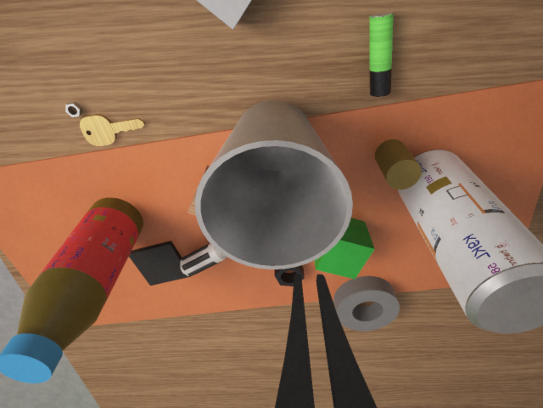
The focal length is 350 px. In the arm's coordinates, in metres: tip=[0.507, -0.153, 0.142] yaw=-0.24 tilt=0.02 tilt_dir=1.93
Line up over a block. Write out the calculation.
Block: pixel (348, 252)
Spot straight below the gripper: (292, 131)
Gap right in the image ≈ 0.050 m
Gap up in the image ≈ -0.091 m
Image right, in the arm's axes = (cos(yaw), sin(yaw)) = (cos(-0.24), sin(-0.24)) = (0.971, -0.238)
Image up, in the arm's axes = (-sin(yaw), cos(yaw)) = (0.238, 0.971)
Move = gap right × image right + gap up × image up = 0.050 × (0.971, -0.238) + (-0.091) × (0.238, 0.971) = (0.027, -0.100) m
Target = tip + move = (0.507, -0.153) + (0.027, -0.100) = (0.534, -0.253) m
Distance to move = √(0.027² + (-0.100)²) = 0.104 m
Lined up to begin with (within 0.02 m)? 0.104 ≥ 0.02, so no
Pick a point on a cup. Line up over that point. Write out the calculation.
Cup: pixel (273, 191)
Spot straight below the gripper: (292, 131)
Gap right in the image ≈ -0.012 m
Gap up in the image ≈ -0.038 m
Image right, in the arm's axes = (cos(yaw), sin(yaw)) = (cos(-0.24), sin(-0.24)) = (0.971, -0.238)
Image up, in the arm's axes = (-sin(yaw), cos(yaw)) = (0.238, 0.971)
Move = gap right × image right + gap up × image up = -0.012 × (0.971, -0.238) + (-0.038) × (0.238, 0.971) = (-0.021, -0.034) m
Target = tip + move = (0.507, -0.153) + (-0.021, -0.034) = (0.486, -0.187) m
Distance to move = √((-0.021)² + (-0.034)²) = 0.040 m
Lined up to begin with (within 0.02 m)? 0.040 ≥ 0.02, so no
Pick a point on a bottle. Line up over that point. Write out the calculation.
Bottle: pixel (71, 290)
Spot straight below the gripper: (292, 131)
Gap right in the image ≈ -0.141 m
Gap up in the image ≈ -0.071 m
Image right, in the arm's axes = (cos(yaw), sin(yaw)) = (cos(-0.24), sin(-0.24)) = (0.971, -0.238)
Image up, in the arm's axes = (-sin(yaw), cos(yaw)) = (0.238, 0.971)
Move = gap right × image right + gap up × image up = -0.141 × (0.971, -0.238) + (-0.071) × (0.238, 0.971) = (-0.154, -0.035) m
Target = tip + move = (0.507, -0.153) + (-0.154, -0.035) = (0.353, -0.188) m
Distance to move = √((-0.154)² + (-0.035)²) = 0.158 m
Lined up to begin with (within 0.02 m)? 0.158 ≥ 0.02, so no
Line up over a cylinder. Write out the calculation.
Cylinder: pixel (397, 164)
Spot straight below the gripper: (292, 131)
Gap right in the image ≈ 0.073 m
Gap up in the image ≈ -0.010 m
Image right, in the arm's axes = (cos(yaw), sin(yaw)) = (cos(-0.24), sin(-0.24)) = (0.971, -0.238)
Image up, in the arm's axes = (-sin(yaw), cos(yaw)) = (0.238, 0.971)
Move = gap right × image right + gap up × image up = 0.073 × (0.971, -0.238) + (-0.010) × (0.238, 0.971) = (0.069, -0.027) m
Target = tip + move = (0.507, -0.153) + (0.069, -0.027) = (0.576, -0.180) m
Distance to move = √(0.069² + (-0.027)²) = 0.074 m
Lined up to begin with (within 0.02 m)? 0.074 ≥ 0.02, so no
